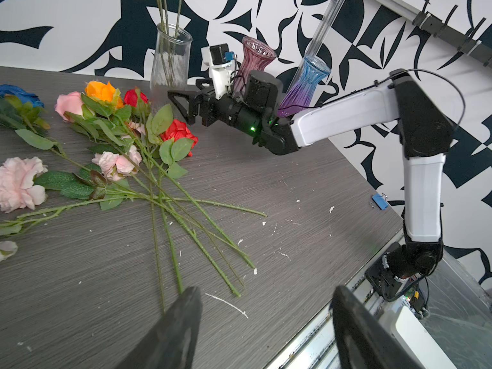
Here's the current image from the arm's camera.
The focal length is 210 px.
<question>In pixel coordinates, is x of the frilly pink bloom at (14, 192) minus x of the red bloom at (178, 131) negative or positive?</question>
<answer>negative</answer>
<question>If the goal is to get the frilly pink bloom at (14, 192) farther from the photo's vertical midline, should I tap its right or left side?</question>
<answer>right</answer>
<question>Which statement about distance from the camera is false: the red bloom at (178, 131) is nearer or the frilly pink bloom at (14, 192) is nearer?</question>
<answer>the red bloom is nearer</answer>
